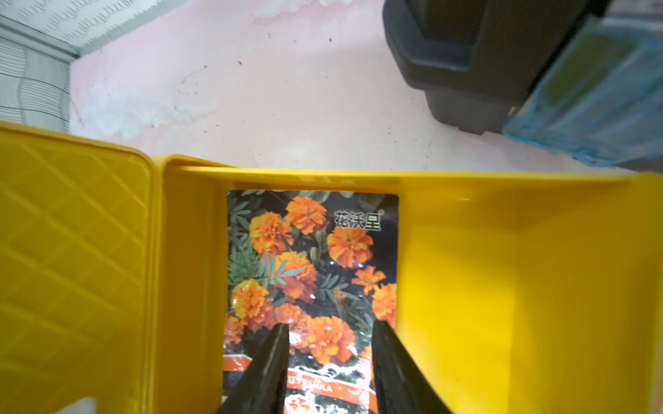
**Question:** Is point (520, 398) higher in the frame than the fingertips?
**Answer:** Nope.

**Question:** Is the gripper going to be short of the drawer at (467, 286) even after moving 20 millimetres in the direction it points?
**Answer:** yep

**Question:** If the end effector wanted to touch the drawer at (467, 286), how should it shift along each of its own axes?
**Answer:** The gripper should go 87 millimetres to the right, 22 millimetres down and 48 millimetres forward.

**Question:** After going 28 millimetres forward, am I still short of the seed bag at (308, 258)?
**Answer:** yep

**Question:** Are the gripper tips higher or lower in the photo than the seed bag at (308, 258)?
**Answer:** The gripper tips are lower in the photo.

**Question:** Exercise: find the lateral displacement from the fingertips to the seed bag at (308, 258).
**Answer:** Maybe 14 millimetres to the left.

